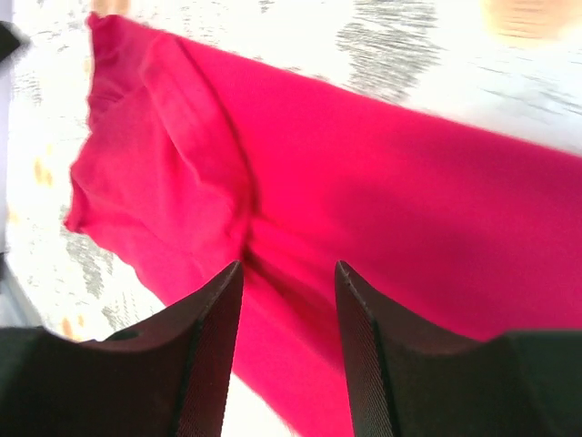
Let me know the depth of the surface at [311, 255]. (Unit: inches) 8 inches
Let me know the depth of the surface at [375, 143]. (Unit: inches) 7 inches
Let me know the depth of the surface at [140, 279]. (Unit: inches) 12 inches
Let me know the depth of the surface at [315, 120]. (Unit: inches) 8 inches
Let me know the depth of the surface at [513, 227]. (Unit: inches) 6 inches
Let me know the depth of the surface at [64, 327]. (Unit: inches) 19 inches
